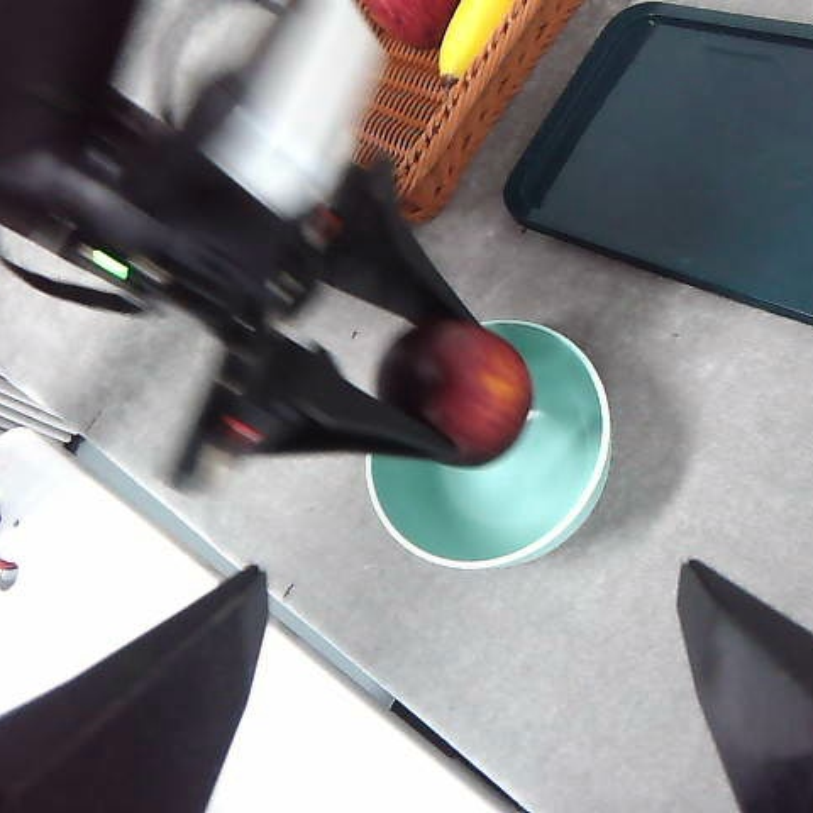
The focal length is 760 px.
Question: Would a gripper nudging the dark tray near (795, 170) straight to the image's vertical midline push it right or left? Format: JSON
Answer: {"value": "left"}

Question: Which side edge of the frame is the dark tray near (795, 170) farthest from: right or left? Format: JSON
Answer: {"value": "left"}

